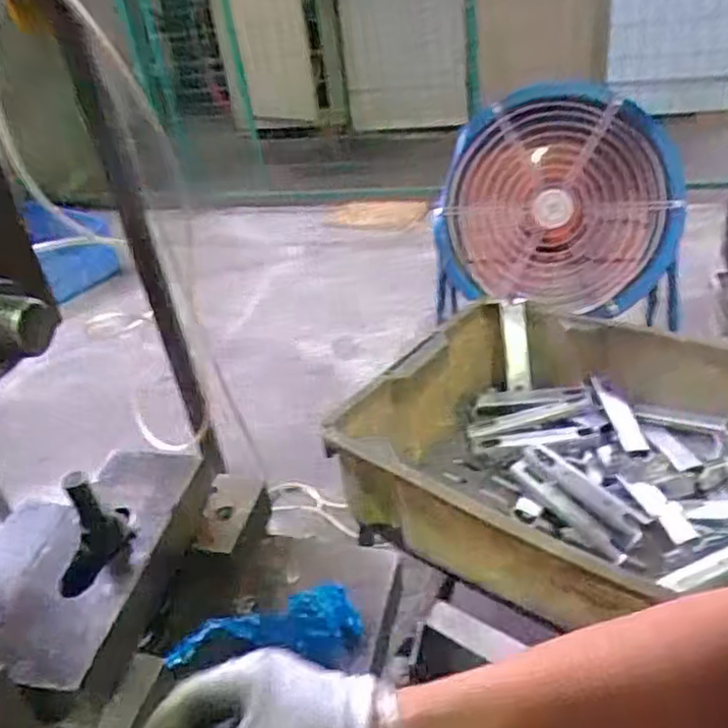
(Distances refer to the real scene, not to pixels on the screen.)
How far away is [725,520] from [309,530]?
1.032 metres

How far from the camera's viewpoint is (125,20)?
251.4 cm

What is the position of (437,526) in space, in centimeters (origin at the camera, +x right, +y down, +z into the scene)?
(7.8, 17.2, 74.5)

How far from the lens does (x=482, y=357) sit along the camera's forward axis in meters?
1.014

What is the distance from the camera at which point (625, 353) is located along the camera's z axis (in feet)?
3.055

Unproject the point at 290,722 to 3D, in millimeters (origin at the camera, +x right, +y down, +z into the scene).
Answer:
(-36, 173, 339)

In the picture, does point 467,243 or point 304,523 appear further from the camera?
point 304,523

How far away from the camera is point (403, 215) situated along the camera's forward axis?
291.7 cm

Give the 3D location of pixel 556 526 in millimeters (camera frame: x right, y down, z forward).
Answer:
(224, 189, 819)

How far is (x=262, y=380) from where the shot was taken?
2.100 meters

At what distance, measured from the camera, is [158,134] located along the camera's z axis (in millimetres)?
2676

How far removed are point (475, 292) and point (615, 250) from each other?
11.03 inches

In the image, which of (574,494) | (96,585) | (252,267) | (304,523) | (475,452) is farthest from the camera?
(252,267)

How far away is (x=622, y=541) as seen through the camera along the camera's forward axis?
0.780 meters

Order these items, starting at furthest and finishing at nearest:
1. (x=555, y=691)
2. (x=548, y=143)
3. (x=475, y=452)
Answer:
(x=548, y=143), (x=475, y=452), (x=555, y=691)

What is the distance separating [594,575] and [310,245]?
2336 mm

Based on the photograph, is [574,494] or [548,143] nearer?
[574,494]

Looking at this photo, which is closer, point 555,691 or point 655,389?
point 555,691

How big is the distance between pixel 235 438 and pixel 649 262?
1.077 meters

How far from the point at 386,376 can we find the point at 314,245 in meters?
2.016

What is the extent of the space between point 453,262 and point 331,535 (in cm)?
70.6

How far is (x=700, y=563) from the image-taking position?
2.452 feet

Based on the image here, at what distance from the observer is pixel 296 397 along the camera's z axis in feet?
6.781
